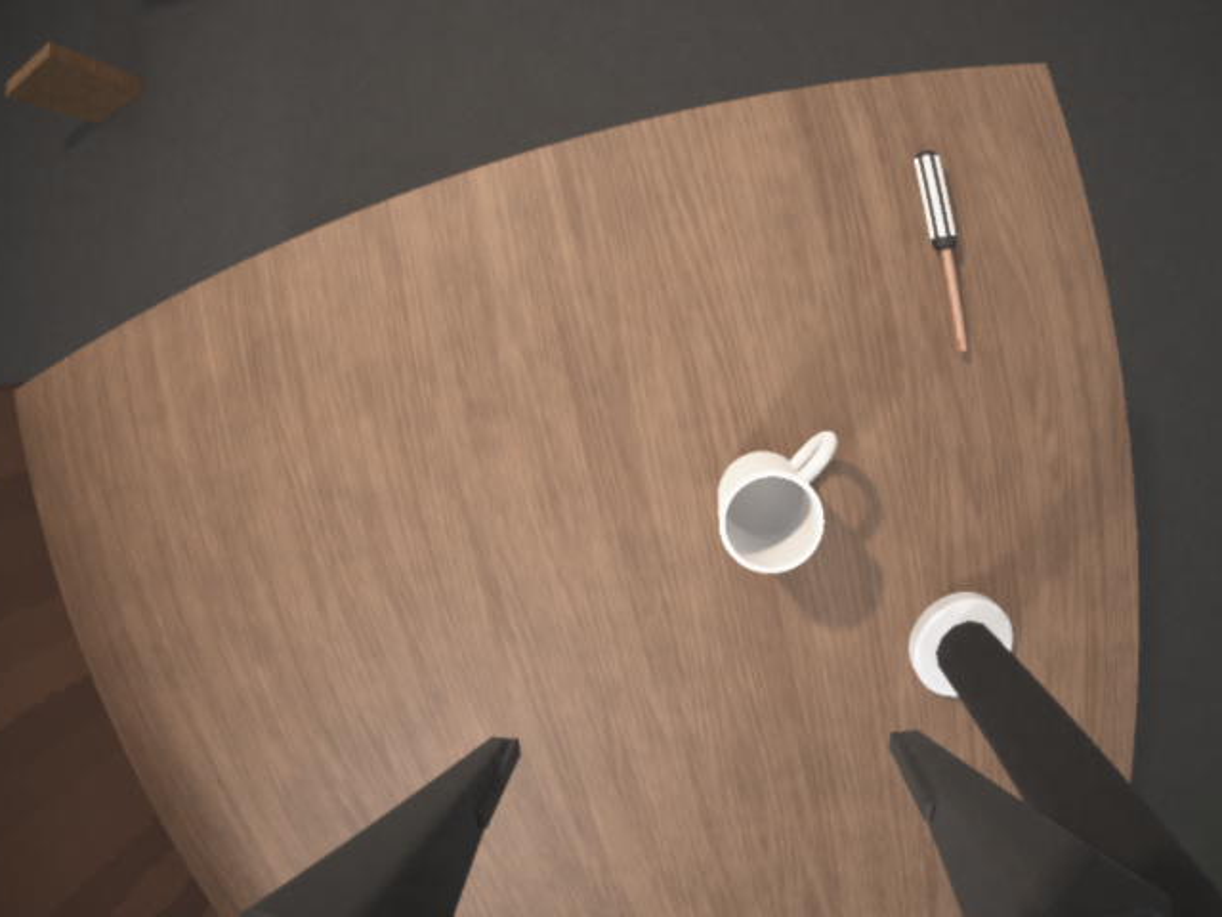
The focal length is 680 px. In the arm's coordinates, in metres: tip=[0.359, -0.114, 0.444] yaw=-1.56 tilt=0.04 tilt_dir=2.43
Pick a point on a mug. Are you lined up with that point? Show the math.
Mug: pixel (774, 507)
Where the gripper would land: (712, 464)
Gap right in the image ~ 0.048 m
Gap up in the image ~ -0.034 m
Image right, in the arm's axes = (cos(yaw), sin(yaw)) = (cos(-1.56), sin(-1.56)) = (0.011, -1.000)
Image up, in the arm's axes = (-sin(yaw), cos(yaw)) = (1.000, 0.011)
Move = gap right * image right + gap up * image up = 0.048 * (0.011, -1.000) + (-0.034) * (1.000, 0.011) = (-0.033, -0.048) m
New position = tip + move = (0.359, -0.114) + (-0.033, -0.048) = (0.326, -0.162) m
Length of the move = sqrt((-0.033)**2 + (-0.048)**2) = 0.058 m
Lined up (within 0.02 m)? 0.058 >= 0.02, so no
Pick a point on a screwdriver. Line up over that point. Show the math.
Screwdriver: pixel (942, 232)
Where the gripper would land: (712, 464)
Gap right in the image ~ 0.178 m
Gap up in the image ~ 0.178 m
Image right, in the arm's axes = (cos(yaw), sin(yaw)) = (cos(-1.56), sin(-1.56)) = (0.011, -1.000)
Image up, in the arm's axes = (-sin(yaw), cos(yaw)) = (1.000, 0.011)
Move = gap right * image right + gap up * image up = 0.178 * (0.011, -1.000) + 0.178 * (1.000, 0.011) = (0.180, -0.176) m
New position = tip + move = (0.359, -0.114) + (0.180, -0.176) = (0.539, -0.290) m
Length of the move = sqrt(0.180**2 + (-0.176)**2) = 0.252 m
Lined up already (within 0.02 m)? 0.252 >= 0.02, so no
